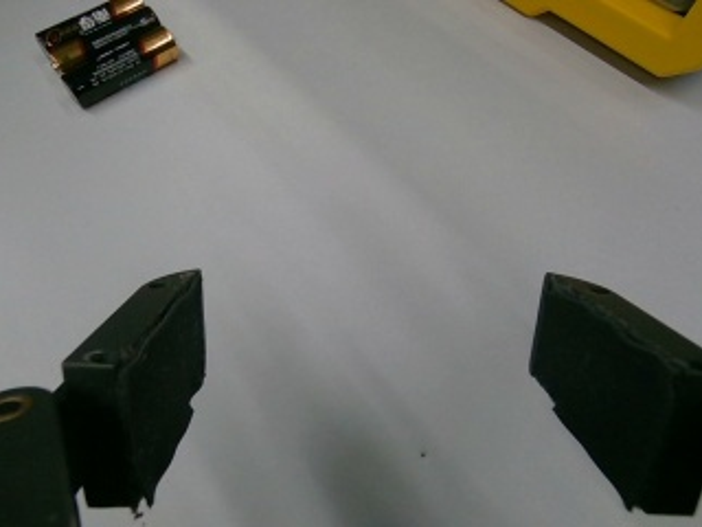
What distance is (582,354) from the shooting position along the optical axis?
85mm

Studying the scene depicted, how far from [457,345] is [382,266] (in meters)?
0.04

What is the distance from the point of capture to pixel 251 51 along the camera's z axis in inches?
8.65

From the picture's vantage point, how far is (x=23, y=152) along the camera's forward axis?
0.19 metres

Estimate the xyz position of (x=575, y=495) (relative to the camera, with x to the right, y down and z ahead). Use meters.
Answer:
(0.061, 0.063, 0.133)

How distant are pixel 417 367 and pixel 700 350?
0.09 meters

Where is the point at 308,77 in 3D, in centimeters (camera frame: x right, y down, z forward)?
(-1.9, -8.3, 21.1)

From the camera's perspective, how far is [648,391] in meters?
0.07

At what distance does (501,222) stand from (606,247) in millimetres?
37

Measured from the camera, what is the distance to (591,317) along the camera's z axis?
0.272ft

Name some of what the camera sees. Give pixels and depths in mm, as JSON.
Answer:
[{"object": "organizer", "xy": [648, 34], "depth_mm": 202}, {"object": "batteries", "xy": [108, 49], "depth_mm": 200}]

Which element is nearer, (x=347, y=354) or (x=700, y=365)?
(x=700, y=365)

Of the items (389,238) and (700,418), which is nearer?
(700,418)

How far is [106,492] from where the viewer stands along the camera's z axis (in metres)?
0.06

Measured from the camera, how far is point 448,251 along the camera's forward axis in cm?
17.0

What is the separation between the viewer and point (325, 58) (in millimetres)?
218

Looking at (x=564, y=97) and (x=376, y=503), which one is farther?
(x=564, y=97)

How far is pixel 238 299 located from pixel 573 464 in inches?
4.40
